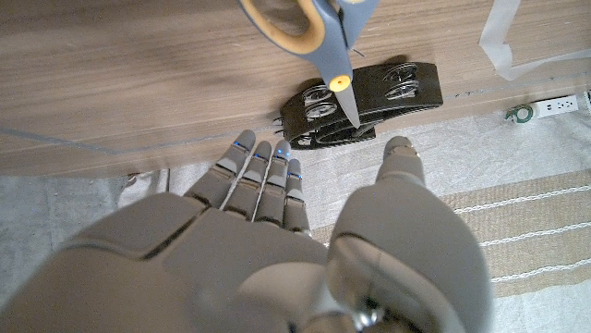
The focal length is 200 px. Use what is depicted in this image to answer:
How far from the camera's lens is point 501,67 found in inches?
11.74

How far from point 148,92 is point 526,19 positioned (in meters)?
0.37

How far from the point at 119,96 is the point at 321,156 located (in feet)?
1.72

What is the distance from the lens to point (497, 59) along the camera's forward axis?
0.27 m

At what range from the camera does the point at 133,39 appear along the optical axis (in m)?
0.14

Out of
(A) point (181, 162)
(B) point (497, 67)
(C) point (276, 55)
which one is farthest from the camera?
(A) point (181, 162)

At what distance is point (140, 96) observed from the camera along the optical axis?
0.21m

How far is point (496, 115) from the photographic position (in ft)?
2.31

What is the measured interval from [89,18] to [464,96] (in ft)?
1.85

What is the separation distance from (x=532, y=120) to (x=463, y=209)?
386 millimetres

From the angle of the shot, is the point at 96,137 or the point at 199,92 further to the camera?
the point at 96,137

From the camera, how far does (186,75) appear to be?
0.612 feet

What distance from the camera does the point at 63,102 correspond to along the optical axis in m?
0.19

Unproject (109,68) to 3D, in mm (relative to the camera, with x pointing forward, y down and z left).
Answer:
(160, -75, 149)

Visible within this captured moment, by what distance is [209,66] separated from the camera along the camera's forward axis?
0.18 meters

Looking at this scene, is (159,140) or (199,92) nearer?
(199,92)

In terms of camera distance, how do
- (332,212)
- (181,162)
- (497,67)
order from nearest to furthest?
(497,67) → (181,162) → (332,212)

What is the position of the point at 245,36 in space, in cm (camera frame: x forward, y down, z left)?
(15.3, -9.4, 4.1)

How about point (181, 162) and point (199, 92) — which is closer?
point (199, 92)

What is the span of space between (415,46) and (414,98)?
0.164 ft

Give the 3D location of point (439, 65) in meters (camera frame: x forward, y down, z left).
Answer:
(0.262, -0.128, -0.178)

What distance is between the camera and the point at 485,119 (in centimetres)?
70.0

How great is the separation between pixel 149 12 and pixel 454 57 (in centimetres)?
30.8
